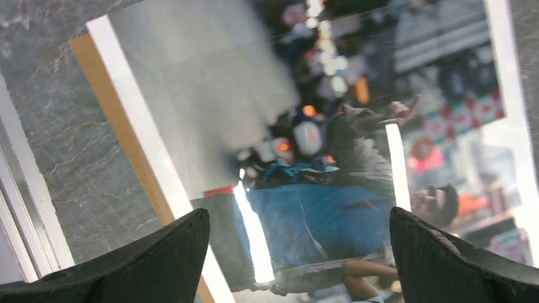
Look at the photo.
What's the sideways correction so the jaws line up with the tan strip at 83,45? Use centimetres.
left: 15.2 centimetres
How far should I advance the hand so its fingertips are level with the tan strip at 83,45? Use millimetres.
131 millimetres
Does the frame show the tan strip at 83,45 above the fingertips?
yes
